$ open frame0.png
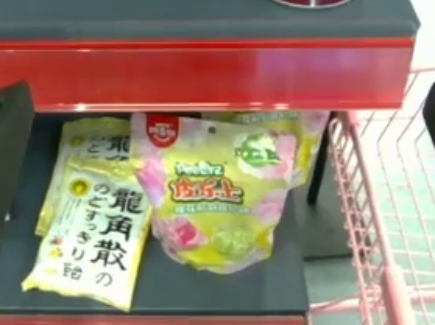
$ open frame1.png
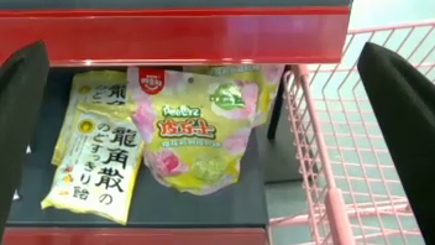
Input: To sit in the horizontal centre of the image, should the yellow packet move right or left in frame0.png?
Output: right
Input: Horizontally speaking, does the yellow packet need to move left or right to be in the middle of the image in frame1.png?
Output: right
